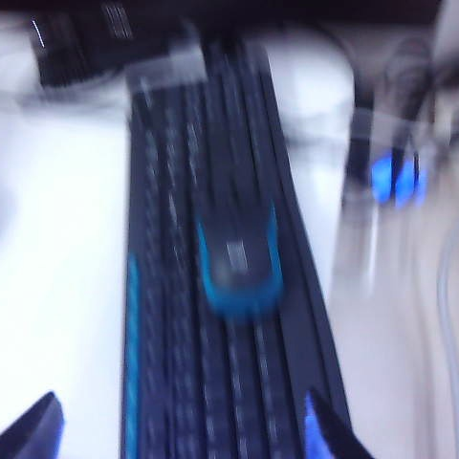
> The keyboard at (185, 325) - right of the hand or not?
no
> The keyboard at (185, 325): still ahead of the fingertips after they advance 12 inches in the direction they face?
no
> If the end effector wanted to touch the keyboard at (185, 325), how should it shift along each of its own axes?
left by 0.9 inches, then down by 5.5 inches, then forward by 6.5 inches
